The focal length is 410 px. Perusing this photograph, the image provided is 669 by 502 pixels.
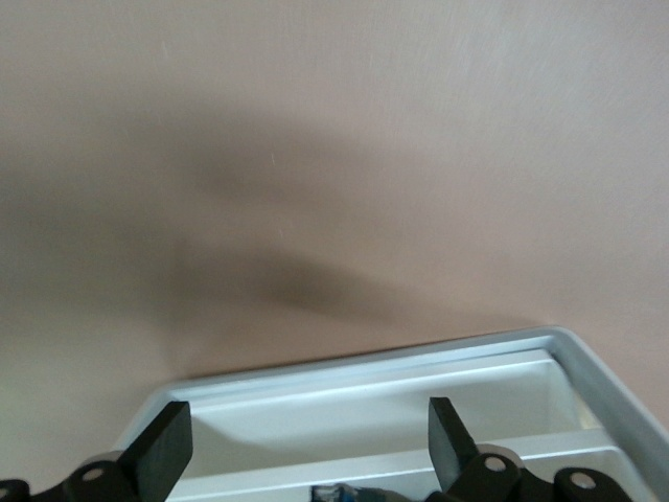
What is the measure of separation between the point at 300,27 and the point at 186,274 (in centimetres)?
16.2

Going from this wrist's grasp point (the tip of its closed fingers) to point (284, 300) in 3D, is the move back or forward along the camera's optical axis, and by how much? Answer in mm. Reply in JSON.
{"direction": "forward", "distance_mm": 102}

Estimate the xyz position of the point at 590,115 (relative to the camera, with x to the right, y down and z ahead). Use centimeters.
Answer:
(13.2, -7.3, 21.0)

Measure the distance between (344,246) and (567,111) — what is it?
141 millimetres

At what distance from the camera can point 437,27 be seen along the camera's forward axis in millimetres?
199

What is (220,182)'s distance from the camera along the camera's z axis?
238 mm

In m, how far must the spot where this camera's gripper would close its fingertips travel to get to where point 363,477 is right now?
0.058

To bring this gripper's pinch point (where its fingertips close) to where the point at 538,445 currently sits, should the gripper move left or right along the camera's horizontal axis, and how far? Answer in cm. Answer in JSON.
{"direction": "right", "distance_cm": 10.6}

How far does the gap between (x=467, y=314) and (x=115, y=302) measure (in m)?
0.237

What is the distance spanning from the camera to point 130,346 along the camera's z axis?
0.291m

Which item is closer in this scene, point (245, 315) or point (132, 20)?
point (132, 20)

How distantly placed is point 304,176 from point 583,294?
0.186 meters

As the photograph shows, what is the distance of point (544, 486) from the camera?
10.1 centimetres

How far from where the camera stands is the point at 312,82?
213 mm

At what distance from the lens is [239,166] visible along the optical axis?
23.4 centimetres

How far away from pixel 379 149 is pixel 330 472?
0.170 metres

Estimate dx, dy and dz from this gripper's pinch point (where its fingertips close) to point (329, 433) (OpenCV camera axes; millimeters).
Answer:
(5, 60, 112)

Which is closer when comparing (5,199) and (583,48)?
(583,48)

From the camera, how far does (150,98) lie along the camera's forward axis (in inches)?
8.75

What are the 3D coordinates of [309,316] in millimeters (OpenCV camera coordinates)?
(-18, 40, 270)

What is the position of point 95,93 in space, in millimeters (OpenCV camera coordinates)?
(-135, -90, 223)

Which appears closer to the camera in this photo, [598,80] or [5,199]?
[598,80]

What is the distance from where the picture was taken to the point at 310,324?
0.272 m

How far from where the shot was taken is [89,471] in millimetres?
103

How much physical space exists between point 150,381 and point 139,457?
209mm

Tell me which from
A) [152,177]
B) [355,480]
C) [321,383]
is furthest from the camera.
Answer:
[321,383]

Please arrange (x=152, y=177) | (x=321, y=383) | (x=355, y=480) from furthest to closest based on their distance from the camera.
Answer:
(x=321, y=383)
(x=152, y=177)
(x=355, y=480)
